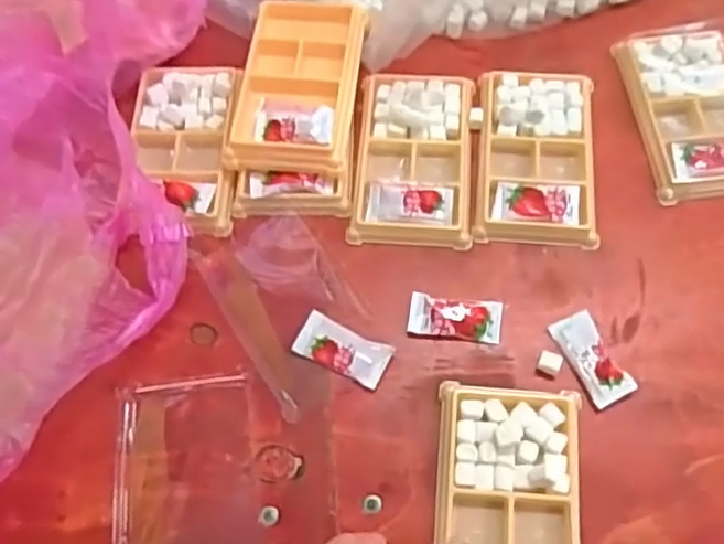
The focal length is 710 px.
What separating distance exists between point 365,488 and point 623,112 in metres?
0.32

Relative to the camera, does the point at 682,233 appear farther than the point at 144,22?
No

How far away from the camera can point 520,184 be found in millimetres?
471

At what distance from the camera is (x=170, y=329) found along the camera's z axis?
45.0 cm

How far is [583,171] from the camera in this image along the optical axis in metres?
0.48

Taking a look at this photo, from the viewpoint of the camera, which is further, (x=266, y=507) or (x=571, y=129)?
(x=571, y=129)

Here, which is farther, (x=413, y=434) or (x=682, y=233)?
(x=682, y=233)

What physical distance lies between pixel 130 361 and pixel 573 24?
403 millimetres

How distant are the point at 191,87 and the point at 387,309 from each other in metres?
0.22

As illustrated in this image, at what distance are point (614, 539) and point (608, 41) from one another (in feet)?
1.18

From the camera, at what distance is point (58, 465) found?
412mm

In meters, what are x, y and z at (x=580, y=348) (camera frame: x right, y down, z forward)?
(0.131, 0.046, 0.421)

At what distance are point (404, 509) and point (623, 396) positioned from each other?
142mm

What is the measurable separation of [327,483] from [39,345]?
0.19 m

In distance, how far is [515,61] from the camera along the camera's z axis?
1.758 feet

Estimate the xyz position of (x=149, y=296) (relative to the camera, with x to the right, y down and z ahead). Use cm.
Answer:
(-13.1, 1.5, 44.3)

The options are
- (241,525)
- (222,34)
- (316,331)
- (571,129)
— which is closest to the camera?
(241,525)

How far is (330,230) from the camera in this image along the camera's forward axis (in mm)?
480

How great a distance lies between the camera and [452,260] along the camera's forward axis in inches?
18.24

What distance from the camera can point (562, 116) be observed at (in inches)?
19.57

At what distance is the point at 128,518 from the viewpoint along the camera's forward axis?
0.39 m

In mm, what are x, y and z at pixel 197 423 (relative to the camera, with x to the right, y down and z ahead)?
(-97, 89, 418)

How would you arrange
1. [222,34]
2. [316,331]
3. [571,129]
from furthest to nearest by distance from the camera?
1. [222,34]
2. [571,129]
3. [316,331]
